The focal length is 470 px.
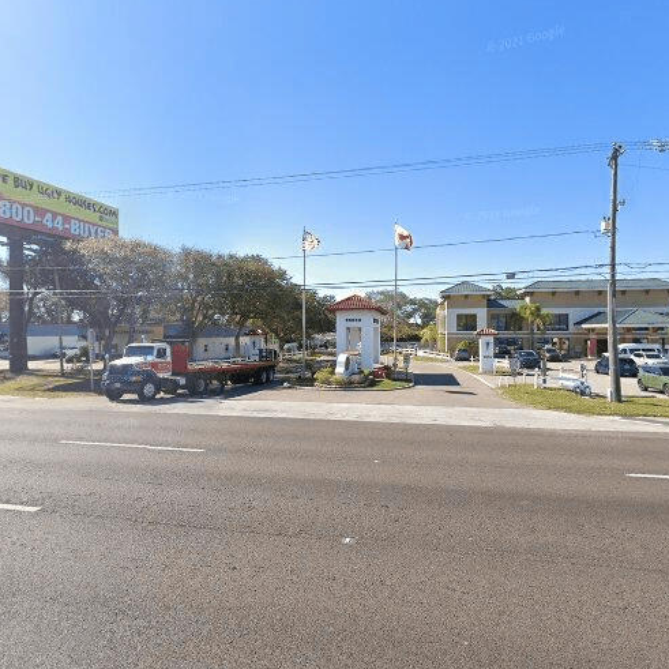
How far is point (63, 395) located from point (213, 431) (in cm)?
1513

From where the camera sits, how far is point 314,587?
14.2 feet

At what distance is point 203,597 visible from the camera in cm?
417

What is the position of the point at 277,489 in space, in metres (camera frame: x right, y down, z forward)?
(-0.88, 2.40, 7.31)

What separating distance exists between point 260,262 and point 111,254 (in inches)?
662

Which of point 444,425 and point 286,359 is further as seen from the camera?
point 286,359

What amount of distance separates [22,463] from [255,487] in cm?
475

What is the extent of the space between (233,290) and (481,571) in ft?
114

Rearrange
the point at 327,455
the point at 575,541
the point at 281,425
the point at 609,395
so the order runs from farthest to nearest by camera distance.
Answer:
the point at 609,395
the point at 281,425
the point at 327,455
the point at 575,541

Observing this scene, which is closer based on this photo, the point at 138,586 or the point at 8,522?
the point at 138,586

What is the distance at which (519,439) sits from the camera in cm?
1189

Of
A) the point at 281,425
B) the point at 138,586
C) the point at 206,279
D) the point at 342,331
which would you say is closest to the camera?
the point at 138,586

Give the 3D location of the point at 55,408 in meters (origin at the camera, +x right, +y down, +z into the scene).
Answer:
(-10.58, 2.80, 17.98)

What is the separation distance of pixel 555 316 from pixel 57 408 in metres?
56.9

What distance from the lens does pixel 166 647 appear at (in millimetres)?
3477

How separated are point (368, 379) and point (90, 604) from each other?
2276 cm

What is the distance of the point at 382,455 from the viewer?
9.77m

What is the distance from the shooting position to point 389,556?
5.01 m

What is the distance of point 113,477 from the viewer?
311 inches

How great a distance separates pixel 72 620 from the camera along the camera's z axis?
12.5ft

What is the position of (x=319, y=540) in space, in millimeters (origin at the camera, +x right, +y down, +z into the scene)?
(-170, 2354, 5412)

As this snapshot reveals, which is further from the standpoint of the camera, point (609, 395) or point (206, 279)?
point (206, 279)

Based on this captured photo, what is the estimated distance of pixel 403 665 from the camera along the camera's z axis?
10.8 ft
